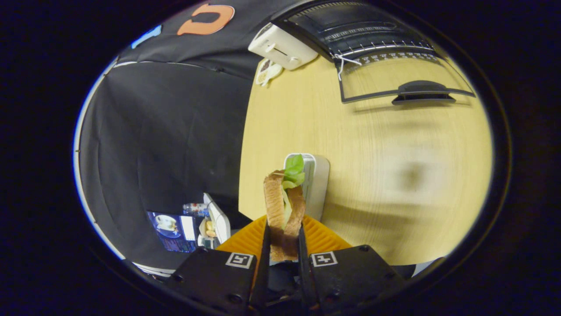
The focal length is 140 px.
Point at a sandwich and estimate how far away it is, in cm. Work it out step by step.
Pixel: (289, 215)
Edges: (266, 208), (305, 207)
Size in the image = sqrt((305 - 266)**2 + (208 - 207)**2) = 39 px
Actual size ~ 3.4 cm
Distance from the camera = focal length * actual size / size in the image = 140 * 3.4 / 39 = 12.2 cm
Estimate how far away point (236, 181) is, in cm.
96.5
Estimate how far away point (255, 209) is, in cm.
38.6
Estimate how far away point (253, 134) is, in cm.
45.6
